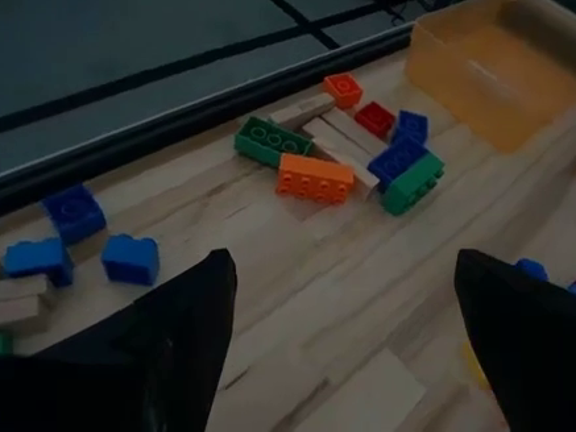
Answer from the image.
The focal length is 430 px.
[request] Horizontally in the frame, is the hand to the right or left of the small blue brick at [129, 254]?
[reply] Right.
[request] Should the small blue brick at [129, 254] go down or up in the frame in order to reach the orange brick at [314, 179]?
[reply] Up.
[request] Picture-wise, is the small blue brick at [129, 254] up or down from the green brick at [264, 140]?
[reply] Down.
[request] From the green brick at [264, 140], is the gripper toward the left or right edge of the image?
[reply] Right.
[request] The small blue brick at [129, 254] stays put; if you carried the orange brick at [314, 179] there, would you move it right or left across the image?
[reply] Left.
